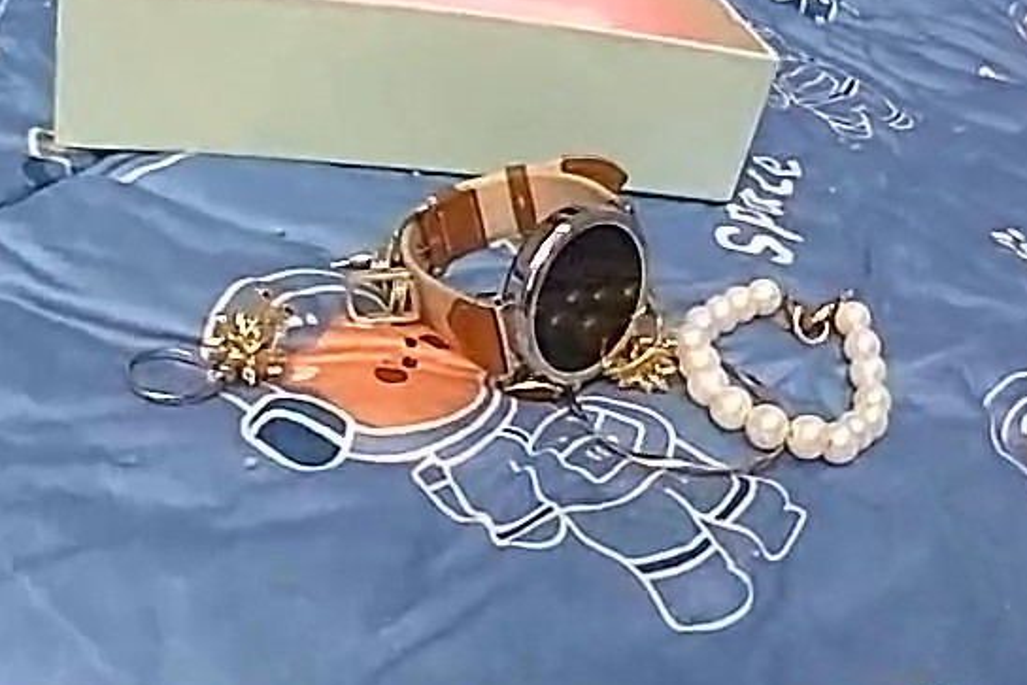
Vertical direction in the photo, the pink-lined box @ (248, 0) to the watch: down.
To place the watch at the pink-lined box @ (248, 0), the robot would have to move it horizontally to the left in the image.
